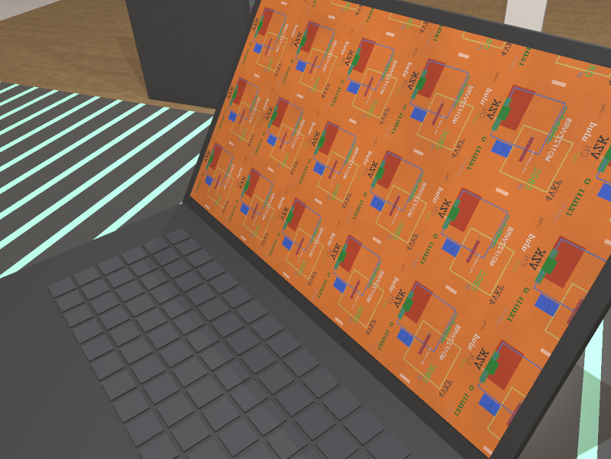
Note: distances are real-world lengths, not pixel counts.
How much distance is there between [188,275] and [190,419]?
12.6 cm

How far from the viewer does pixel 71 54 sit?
11.350ft

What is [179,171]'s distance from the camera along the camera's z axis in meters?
0.56

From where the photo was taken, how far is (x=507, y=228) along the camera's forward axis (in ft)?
0.90

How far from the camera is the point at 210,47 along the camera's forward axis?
96.16 inches

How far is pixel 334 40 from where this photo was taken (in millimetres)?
374

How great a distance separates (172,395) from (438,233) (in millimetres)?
180

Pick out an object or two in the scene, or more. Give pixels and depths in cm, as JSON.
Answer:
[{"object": "laptop", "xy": [338, 255], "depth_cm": 35.0}]

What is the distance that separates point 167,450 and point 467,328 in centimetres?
17.1

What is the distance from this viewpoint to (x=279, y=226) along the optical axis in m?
0.39

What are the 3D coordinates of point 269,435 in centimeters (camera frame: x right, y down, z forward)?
(-2.0, 11.2, 29.4)

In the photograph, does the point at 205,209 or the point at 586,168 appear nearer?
the point at 586,168

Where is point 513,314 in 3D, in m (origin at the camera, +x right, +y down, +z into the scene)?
(0.102, 0.041, 0.266)

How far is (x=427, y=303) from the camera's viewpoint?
0.30 m

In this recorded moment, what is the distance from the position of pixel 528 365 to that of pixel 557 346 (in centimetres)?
1.6

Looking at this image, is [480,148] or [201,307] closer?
[480,148]

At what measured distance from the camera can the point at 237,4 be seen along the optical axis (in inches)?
89.09

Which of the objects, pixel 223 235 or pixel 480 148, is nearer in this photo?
pixel 480 148
